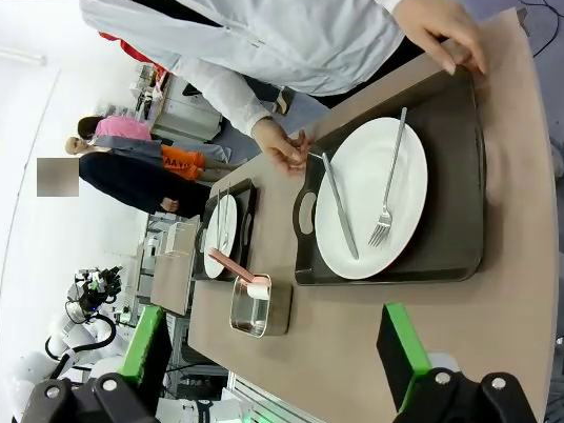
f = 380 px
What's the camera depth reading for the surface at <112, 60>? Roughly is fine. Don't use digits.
Four hundred seventy-two centimetres.
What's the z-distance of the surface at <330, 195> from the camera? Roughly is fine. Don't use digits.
Sixty-eight centimetres.
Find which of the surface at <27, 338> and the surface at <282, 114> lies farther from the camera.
The surface at <27, 338>.
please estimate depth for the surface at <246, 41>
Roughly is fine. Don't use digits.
Sixty-five centimetres.
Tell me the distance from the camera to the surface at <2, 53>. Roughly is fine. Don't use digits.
Four hundred eleven centimetres.
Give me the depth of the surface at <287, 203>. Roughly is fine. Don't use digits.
Eighty-six centimetres.
